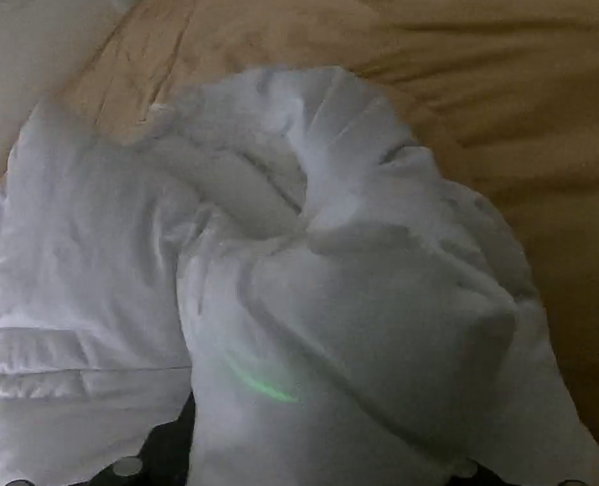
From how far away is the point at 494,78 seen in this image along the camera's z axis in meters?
0.246

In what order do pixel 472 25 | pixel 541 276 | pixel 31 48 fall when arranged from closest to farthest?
pixel 541 276
pixel 472 25
pixel 31 48

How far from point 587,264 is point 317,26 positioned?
36.7 centimetres

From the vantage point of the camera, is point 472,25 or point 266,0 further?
point 266,0

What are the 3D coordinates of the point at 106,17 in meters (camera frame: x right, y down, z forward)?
(-0.800, -0.981, 1.344)

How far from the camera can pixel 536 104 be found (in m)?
0.219

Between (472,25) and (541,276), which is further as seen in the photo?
(472,25)

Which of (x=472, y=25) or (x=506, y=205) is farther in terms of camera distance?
(x=472, y=25)

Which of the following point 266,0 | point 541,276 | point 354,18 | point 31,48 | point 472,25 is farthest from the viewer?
point 31,48

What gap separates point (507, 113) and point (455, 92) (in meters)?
0.044

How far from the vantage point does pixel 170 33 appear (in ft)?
2.590

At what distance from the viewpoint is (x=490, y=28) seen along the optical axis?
26.9cm

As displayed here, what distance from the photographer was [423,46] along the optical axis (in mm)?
299

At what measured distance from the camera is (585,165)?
183 mm

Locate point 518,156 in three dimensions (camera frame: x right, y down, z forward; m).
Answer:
(0.130, -0.056, 0.210)

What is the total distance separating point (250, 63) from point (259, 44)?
0.153ft

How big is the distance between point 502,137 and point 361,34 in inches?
7.82

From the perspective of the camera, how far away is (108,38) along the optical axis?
124.2 centimetres

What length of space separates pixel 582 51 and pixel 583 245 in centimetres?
16.4

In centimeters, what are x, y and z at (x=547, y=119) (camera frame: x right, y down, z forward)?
(15.6, -8.4, 21.0)

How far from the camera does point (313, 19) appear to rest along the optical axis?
0.415 m

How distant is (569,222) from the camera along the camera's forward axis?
17.8cm

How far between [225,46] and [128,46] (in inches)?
26.06
